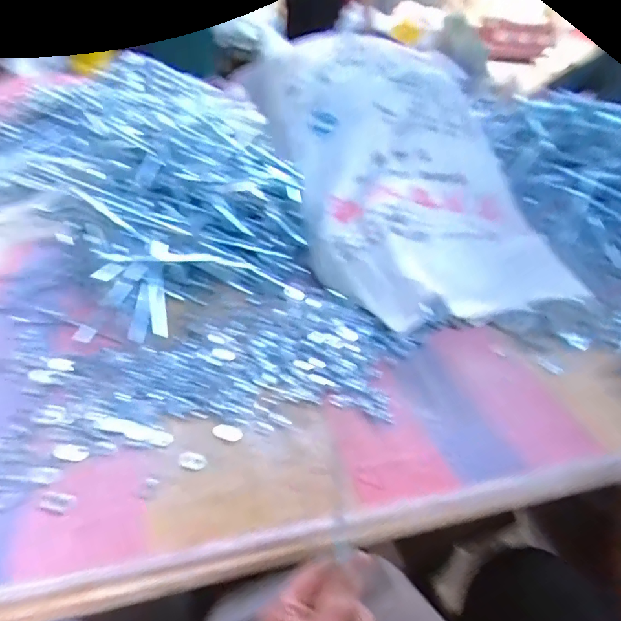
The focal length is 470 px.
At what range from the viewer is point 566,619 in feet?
1.515

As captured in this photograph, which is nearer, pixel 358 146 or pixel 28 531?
pixel 28 531

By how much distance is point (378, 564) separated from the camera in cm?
50.0

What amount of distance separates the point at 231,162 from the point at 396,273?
33.2 cm

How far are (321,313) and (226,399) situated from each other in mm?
185

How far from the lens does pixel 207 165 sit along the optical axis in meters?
0.742

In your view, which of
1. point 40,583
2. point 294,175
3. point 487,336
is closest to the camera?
point 40,583

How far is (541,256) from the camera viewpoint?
768 mm

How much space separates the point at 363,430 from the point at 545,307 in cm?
36.9

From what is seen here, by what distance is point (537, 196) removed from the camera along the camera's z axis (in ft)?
2.938

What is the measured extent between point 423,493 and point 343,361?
0.188m

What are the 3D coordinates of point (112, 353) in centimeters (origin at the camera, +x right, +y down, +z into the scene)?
(-24.5, 5.3, 58.0)

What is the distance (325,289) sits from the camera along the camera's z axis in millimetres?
719

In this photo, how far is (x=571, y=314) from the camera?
75.0 centimetres

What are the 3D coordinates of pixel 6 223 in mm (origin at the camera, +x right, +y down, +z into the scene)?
(-540, -154, 834)

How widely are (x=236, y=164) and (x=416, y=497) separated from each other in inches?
22.26

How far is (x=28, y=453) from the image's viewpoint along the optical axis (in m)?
0.464

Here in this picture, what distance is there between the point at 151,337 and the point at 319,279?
0.265 meters

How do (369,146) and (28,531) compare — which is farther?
(369,146)

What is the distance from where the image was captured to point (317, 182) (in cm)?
78.7

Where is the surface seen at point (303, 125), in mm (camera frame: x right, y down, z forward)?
(-12, -330, 840)

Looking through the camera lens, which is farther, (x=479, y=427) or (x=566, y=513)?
(x=566, y=513)

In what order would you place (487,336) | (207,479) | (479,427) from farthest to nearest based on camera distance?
(487,336) > (479,427) > (207,479)
